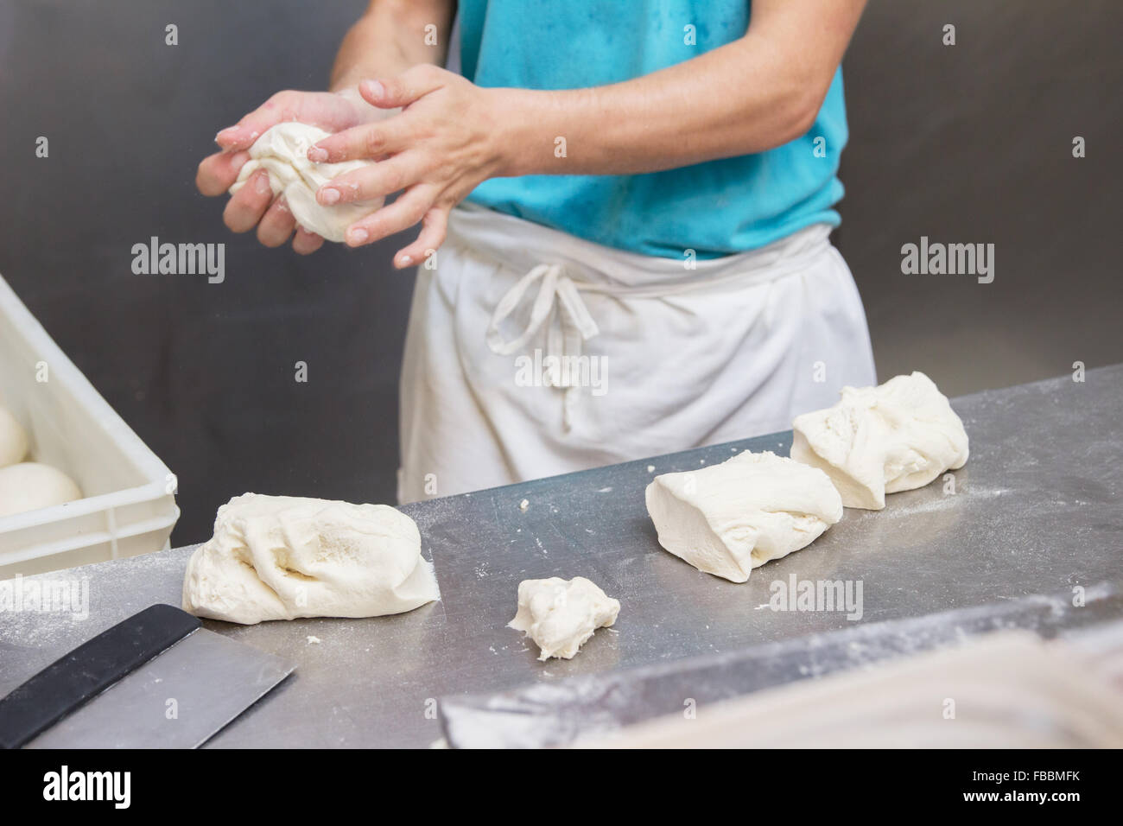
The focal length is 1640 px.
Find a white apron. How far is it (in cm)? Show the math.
Location: (610, 351)
Edges: (404, 378), (863, 320)
Span in the image = sqrt((863 - 404)^2 + (378 - 320)^2) = 463 px
Physical span: about 38.0 cm
Depth = focal length * physical span / span in the image = 1640 * 38.0 / 463 = 134.6 cm
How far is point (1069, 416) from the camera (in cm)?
122.0
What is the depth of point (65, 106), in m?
1.75
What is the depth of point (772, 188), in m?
1.30
